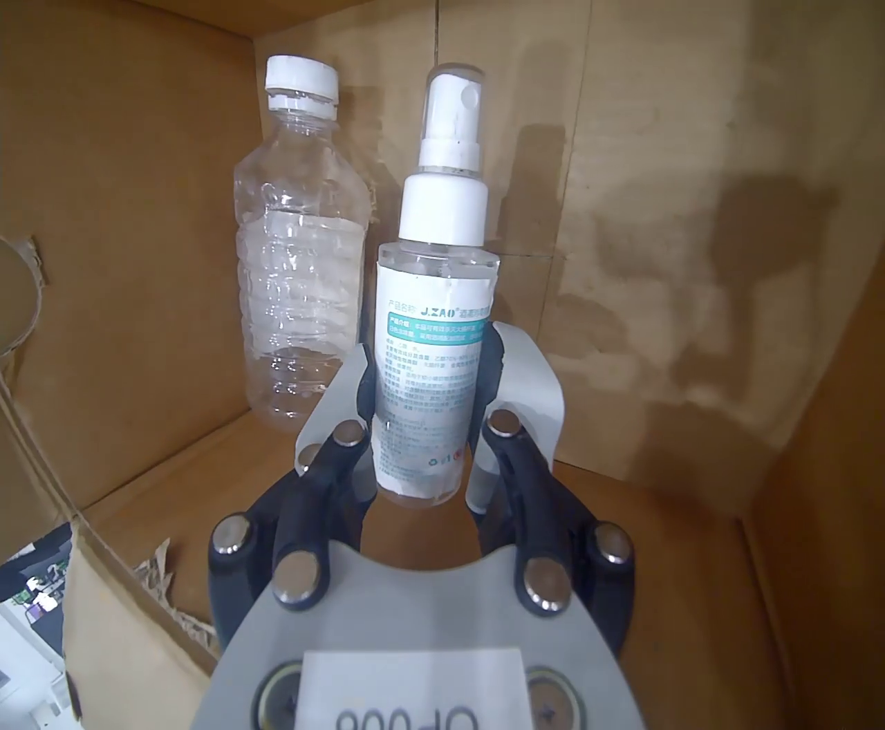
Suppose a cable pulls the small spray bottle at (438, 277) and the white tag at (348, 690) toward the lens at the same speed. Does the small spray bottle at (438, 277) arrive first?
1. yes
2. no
2
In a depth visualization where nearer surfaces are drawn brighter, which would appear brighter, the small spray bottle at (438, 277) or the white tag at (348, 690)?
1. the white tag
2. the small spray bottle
1
